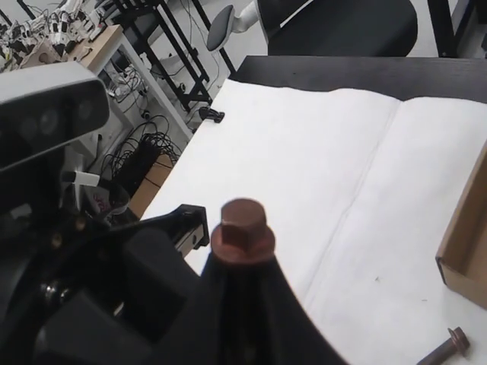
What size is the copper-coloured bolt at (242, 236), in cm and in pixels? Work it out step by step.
Physical size: about 2.0 cm
Endpoints: (242, 198), (242, 264)
Apparent size = 264 - 198 = 66 px
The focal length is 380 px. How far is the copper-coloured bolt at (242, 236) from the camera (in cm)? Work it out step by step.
Distance = focal length * physical size / apparent size = 380 * 2.0 / 66 = 11.5 cm
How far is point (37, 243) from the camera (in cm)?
15.1
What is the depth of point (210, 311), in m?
0.090
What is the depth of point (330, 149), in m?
0.539
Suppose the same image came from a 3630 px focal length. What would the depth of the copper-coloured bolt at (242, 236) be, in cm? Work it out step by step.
Distance = focal length * physical size / apparent size = 3630 * 2.0 / 66 = 110.0 cm
